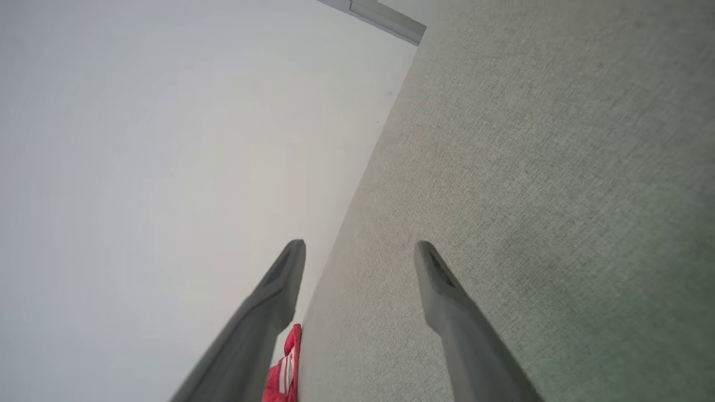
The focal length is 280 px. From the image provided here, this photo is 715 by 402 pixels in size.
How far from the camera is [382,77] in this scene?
1.899ft

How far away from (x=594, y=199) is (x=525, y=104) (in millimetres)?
72

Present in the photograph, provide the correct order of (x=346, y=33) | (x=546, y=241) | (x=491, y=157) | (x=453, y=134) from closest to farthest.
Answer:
(x=546, y=241), (x=491, y=157), (x=453, y=134), (x=346, y=33)

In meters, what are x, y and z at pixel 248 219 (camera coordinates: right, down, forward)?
(-0.270, 0.049, 0.693)

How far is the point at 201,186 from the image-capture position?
2.075 feet

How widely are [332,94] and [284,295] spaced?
0.562 m

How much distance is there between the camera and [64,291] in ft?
2.267

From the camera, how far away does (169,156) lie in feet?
1.922

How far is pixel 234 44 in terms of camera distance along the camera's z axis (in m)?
0.515

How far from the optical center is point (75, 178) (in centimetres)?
57.3

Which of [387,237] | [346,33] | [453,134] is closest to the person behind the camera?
[453,134]

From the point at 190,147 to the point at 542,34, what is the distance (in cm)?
63.2

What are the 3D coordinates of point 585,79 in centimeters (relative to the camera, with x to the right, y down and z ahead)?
(11.2, -5.9, 13.1)

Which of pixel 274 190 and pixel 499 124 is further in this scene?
pixel 274 190

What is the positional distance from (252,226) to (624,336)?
0.708 m

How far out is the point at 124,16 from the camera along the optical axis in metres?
0.453

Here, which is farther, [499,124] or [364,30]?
[364,30]

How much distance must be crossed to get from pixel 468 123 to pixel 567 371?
0.161 m

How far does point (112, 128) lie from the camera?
0.538 m

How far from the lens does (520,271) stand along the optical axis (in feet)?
0.462

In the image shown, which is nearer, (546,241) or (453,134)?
(546,241)

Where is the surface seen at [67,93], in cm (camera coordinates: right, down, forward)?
(-54.1, -20.0, 49.1)

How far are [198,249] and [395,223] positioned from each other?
0.620m
